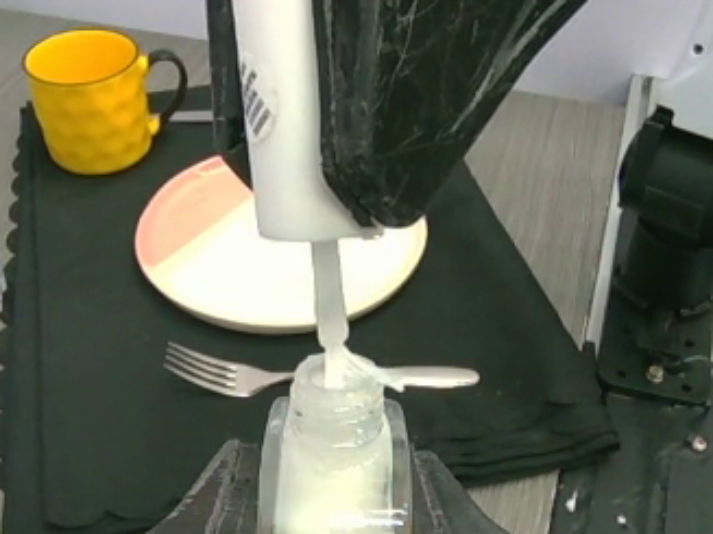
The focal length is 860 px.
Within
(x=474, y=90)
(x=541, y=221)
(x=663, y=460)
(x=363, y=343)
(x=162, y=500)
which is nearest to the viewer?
(x=474, y=90)

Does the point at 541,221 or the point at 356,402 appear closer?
the point at 356,402

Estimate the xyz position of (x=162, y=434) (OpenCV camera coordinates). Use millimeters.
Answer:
(-113, 98, 491)

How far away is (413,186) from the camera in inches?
3.90

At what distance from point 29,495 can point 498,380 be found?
11.13 inches

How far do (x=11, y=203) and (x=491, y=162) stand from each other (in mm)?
390

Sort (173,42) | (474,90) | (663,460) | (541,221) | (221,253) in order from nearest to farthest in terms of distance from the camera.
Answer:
(474,90)
(663,460)
(221,253)
(541,221)
(173,42)

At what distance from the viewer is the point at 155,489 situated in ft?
1.508

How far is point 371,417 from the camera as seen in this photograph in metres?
0.113

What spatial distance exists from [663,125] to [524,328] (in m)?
0.151

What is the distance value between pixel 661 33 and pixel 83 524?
66.1cm

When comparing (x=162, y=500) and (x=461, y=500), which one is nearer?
(x=461, y=500)

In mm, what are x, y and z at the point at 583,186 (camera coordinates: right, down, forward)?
(183, -64, 704)

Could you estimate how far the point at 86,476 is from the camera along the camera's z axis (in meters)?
0.465

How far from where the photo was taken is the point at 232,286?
588 mm

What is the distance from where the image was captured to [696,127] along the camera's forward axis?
1.574 feet

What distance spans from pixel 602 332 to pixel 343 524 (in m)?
0.492

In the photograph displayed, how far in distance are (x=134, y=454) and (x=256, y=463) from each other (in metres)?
0.373

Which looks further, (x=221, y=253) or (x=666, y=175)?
(x=221, y=253)

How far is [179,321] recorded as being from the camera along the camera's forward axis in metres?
0.566

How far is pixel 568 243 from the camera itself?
25.54 inches

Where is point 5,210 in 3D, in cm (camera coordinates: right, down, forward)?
(-27.4, -4.3, 67.3)

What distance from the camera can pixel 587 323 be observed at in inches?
22.97
